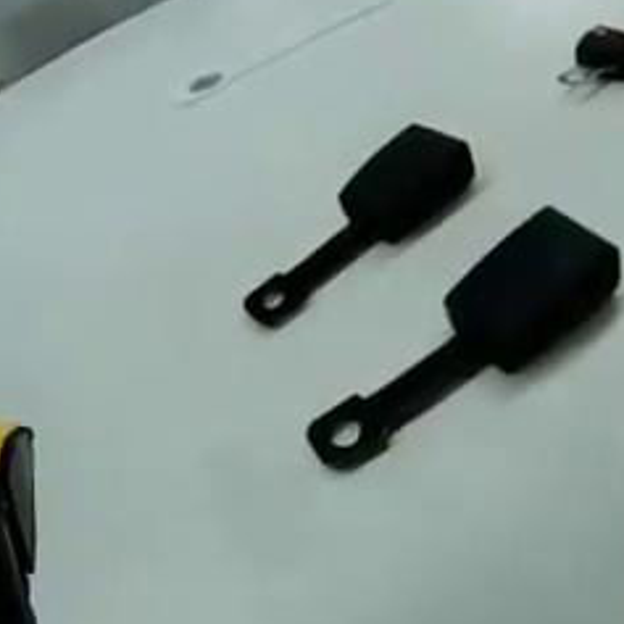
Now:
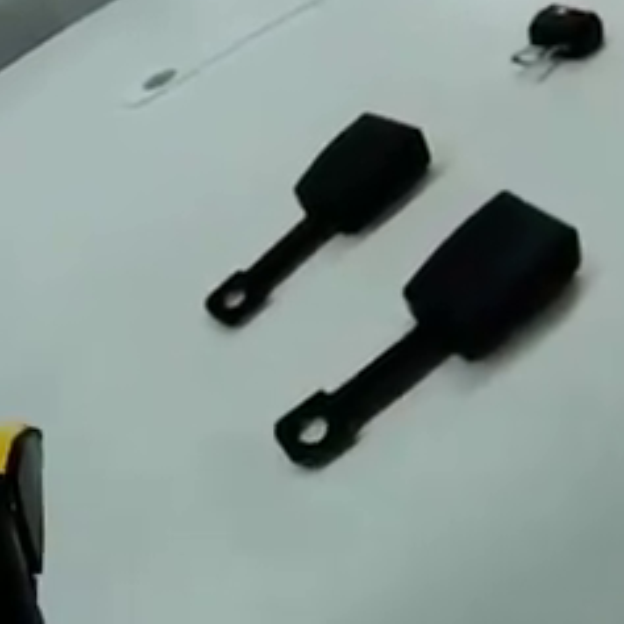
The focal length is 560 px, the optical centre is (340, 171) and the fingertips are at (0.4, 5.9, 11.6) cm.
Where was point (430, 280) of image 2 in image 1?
[470, 291]
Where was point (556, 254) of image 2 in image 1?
[596, 271]
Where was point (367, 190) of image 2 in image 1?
[411, 201]
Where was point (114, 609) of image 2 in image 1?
[121, 604]
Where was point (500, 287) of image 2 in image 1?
[539, 301]
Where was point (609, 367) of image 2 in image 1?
out of view
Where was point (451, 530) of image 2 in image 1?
[477, 540]
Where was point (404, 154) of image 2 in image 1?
[449, 166]
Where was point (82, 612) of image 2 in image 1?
[86, 605]
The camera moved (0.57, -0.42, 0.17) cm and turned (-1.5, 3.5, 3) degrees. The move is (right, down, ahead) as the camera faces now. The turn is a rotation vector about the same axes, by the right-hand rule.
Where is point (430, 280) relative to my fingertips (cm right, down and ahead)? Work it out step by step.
In image 1: (470, 291)
Lens distortion: too large to triangulate
Depth ≈ 24.5 cm
Right of the camera = (x − centre x) × depth ÷ focal length = (430 − 340) × 24.5 ÷ 560 = 3.9 cm
Down from the camera = (y − centre y) × depth ÷ focal length = (280 − 171) × 24.5 ÷ 560 = 4.8 cm
From the fingertips = (right, down, depth) − fingertips = (3.9, 4.8, 24.5) − (0.4, 5.9, 11.6) = (3.5, -1.1, 12.9) cm
Between the fingers? no
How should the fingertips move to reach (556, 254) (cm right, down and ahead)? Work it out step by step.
In image 1: (596, 271)
Lens distortion: too large to triangulate
Depth ≈ 23.0 cm
Right of the camera ≈ 9.4 cm
Down from the camera ≈ 3.6 cm
From the fingertips = (right, down, depth) − fingertips = (9.4, 3.6, 23.0) − (0.4, 5.9, 11.6) = (9.0, -2.3, 11.4) cm
Between the fingers? no
